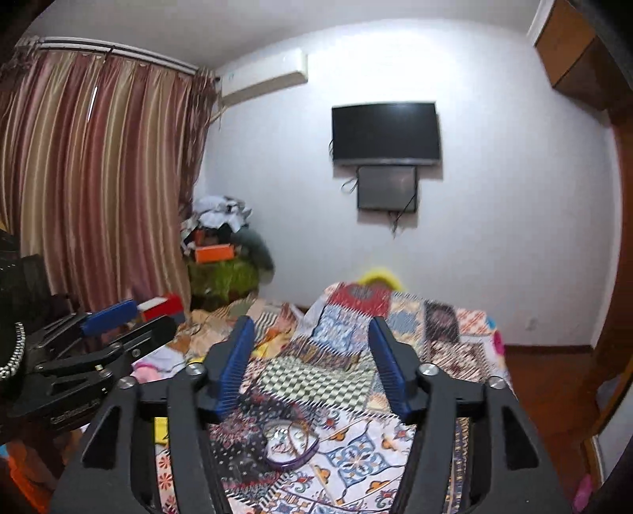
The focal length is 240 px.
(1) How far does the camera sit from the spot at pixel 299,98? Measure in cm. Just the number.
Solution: 163.4
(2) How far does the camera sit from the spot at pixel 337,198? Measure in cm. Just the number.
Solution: 168.3
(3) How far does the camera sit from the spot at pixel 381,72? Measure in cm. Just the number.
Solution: 131.9
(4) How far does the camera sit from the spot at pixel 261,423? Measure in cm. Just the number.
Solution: 39.0
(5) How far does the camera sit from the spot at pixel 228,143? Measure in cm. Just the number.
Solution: 200.0
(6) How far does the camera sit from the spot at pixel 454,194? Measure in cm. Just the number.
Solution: 132.6
